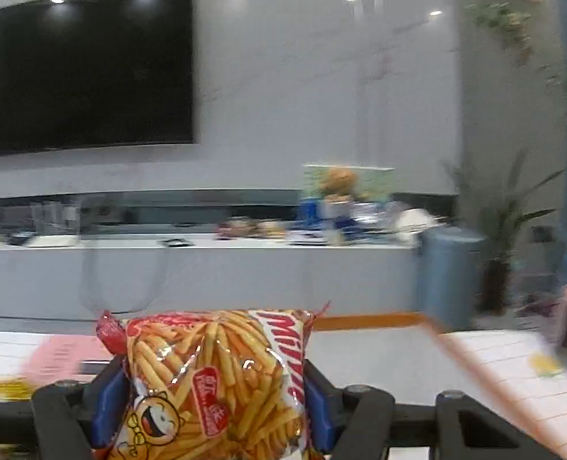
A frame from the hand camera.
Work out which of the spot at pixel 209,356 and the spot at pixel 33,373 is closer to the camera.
Pretty sure it's the spot at pixel 209,356.

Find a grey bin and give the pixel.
448,274

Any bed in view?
no

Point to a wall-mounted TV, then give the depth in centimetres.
68,72, 152 centimetres

